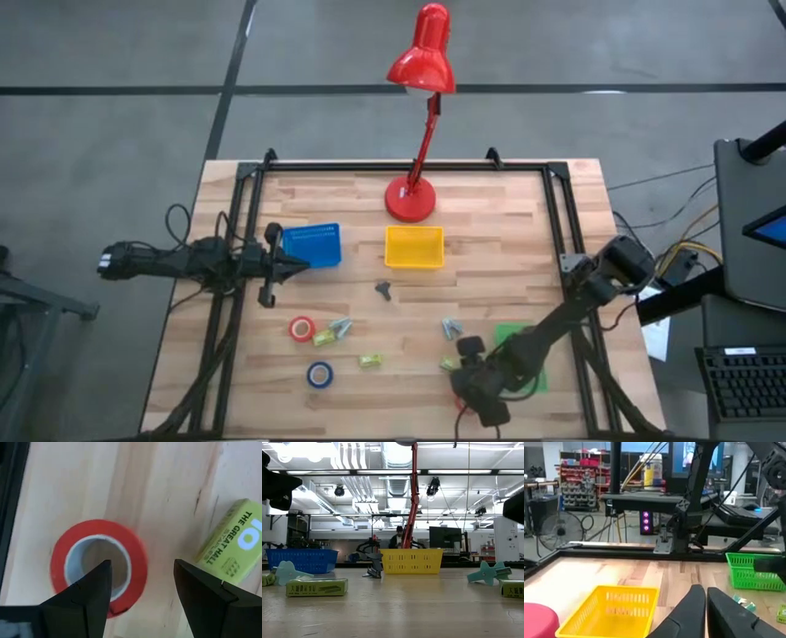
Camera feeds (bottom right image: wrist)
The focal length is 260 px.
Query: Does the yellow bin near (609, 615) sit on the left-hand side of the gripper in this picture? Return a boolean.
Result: True
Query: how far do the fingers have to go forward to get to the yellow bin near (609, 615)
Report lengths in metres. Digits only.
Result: 0.288
